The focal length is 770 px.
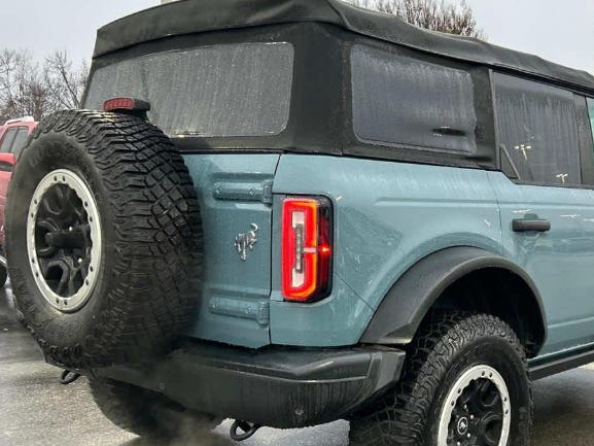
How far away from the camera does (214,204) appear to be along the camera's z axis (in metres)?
2.87

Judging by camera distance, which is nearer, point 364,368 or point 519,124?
point 364,368

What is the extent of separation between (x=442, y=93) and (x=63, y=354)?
1.89 metres

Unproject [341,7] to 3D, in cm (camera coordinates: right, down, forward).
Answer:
(17, -81, 299)

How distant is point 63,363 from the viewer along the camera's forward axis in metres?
3.06

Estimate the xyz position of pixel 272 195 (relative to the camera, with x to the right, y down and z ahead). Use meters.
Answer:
(-0.08, -0.09, 2.69)

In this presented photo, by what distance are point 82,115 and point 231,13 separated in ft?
2.35

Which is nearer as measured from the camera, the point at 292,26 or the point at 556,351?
the point at 292,26

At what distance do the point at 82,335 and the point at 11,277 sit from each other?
612 mm

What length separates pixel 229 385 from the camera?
271 centimetres

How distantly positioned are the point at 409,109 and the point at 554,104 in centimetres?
122

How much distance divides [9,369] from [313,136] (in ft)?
14.2

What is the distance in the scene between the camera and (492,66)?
3619 mm

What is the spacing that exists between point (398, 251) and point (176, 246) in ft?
2.64

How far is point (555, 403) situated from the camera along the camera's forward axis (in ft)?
16.8

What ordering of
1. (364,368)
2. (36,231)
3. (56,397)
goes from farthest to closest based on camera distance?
(56,397)
(36,231)
(364,368)

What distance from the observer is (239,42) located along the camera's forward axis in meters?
3.17

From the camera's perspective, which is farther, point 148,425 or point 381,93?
point 148,425

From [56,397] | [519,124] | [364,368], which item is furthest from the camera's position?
[56,397]

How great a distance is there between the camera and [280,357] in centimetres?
267

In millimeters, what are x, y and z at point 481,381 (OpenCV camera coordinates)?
(765, 659, 3100)

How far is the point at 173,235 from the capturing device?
109 inches

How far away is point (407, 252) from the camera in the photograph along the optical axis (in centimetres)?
289
